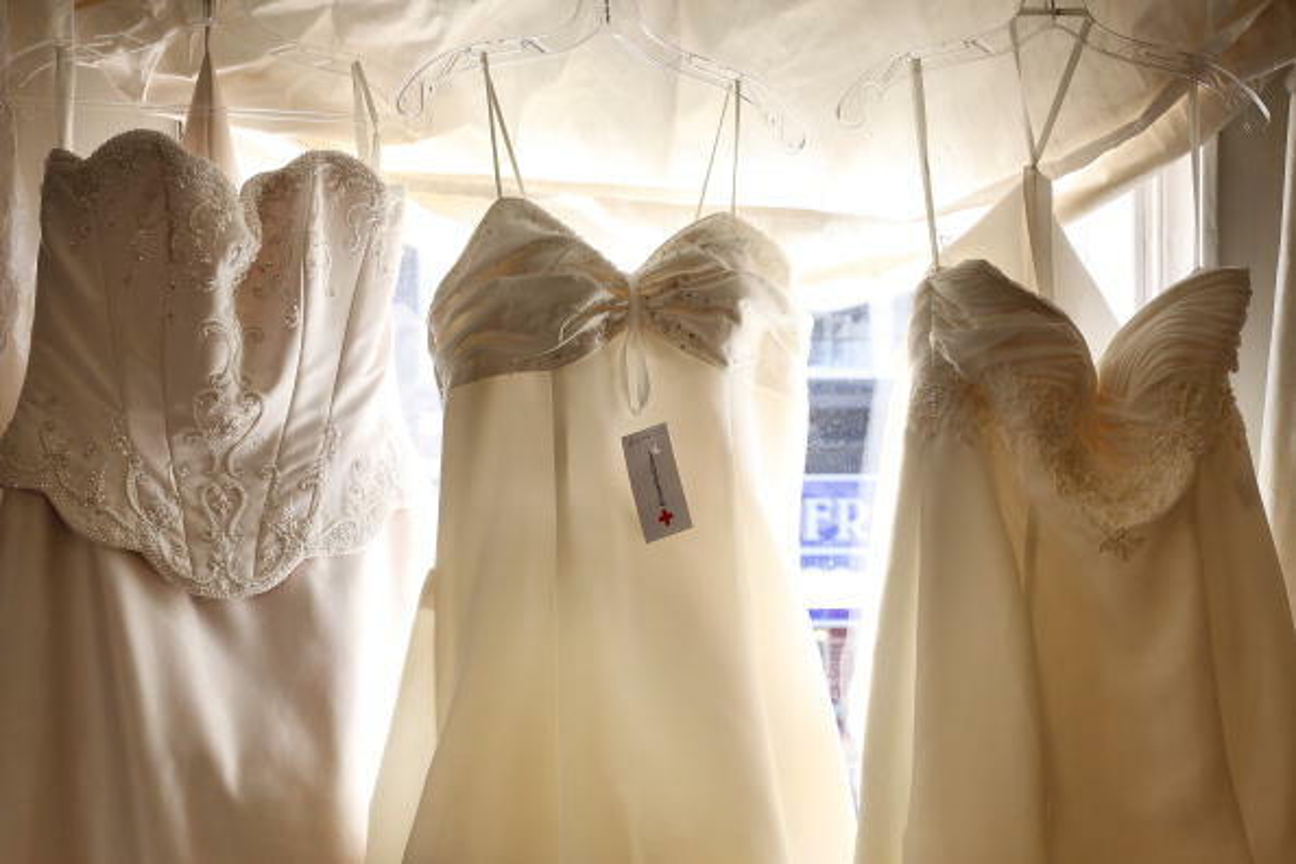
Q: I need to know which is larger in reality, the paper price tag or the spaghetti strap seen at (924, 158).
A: the spaghetti strap
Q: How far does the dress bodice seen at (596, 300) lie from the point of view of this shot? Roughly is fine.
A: approx. 6 feet
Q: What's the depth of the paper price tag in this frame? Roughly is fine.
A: approx. 6 feet
